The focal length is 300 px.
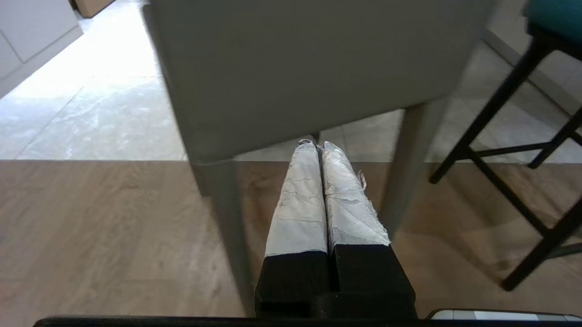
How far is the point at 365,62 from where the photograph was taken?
0.312 meters

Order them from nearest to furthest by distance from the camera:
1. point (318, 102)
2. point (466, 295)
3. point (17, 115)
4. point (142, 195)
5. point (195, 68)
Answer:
point (195, 68)
point (318, 102)
point (466, 295)
point (142, 195)
point (17, 115)

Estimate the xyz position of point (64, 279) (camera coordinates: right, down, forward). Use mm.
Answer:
(-594, 290, 766)

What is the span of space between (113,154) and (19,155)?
33.0 cm

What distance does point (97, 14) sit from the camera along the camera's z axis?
197.4 centimetres

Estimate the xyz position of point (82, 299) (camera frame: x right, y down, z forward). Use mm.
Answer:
(-522, 329, 732)

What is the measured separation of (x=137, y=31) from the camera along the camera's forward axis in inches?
71.74

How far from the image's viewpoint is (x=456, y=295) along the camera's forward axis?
75.3 cm

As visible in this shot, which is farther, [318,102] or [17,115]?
[17,115]

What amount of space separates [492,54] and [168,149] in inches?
70.30

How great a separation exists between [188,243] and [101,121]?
0.736 meters

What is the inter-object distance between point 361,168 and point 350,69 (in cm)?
76.7

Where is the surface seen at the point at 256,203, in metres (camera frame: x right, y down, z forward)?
(-0.113, 0.113, 0.941)

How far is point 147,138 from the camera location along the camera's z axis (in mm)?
1145

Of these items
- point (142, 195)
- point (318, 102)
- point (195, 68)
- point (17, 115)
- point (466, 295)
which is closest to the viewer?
point (195, 68)

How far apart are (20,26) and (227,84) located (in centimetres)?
171.3

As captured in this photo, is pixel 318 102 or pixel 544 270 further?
pixel 544 270

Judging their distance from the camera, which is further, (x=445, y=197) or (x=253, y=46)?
(x=445, y=197)

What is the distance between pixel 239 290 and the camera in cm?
57.0

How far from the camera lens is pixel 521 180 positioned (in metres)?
1.014

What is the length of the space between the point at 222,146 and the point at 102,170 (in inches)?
36.35

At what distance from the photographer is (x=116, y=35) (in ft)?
5.802

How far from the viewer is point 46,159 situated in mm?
1050
